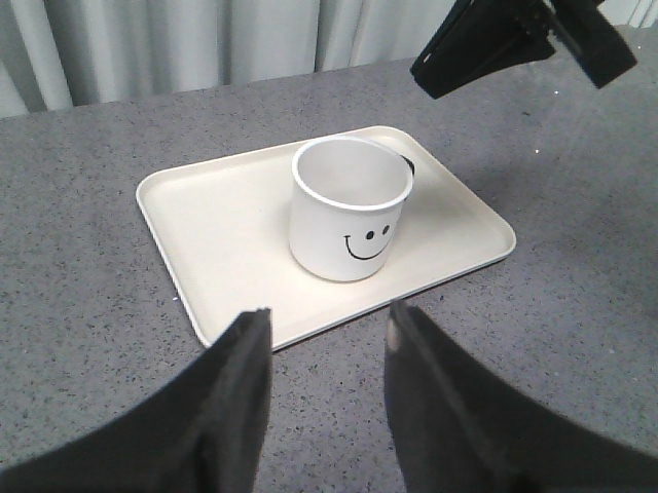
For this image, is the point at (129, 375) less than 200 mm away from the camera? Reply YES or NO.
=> NO.
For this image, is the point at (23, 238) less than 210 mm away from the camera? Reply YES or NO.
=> NO.
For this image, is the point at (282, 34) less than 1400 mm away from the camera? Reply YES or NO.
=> YES.
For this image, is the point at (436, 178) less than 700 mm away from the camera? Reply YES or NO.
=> YES.
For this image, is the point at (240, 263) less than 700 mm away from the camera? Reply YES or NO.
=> YES.
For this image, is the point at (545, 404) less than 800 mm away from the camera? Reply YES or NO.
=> YES.
